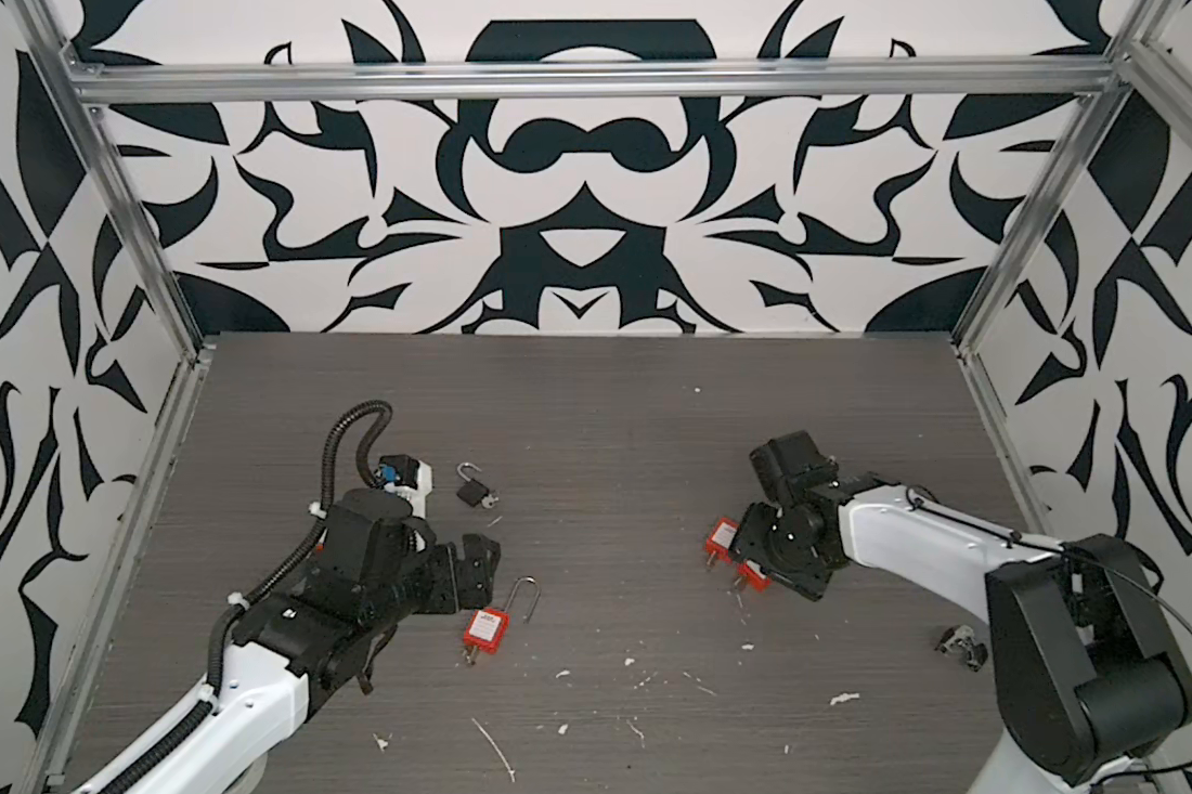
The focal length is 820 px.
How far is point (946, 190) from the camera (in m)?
1.113
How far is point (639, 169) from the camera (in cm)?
109.0
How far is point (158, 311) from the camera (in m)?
1.204
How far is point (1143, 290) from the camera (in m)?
0.930
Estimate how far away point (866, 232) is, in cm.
115.6
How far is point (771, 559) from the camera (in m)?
0.870
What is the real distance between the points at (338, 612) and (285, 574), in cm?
5.0
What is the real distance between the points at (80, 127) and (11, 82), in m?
0.097
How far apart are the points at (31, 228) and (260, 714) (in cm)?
68.9
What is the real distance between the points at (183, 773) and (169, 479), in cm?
69.9
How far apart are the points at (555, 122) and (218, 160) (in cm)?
43.7
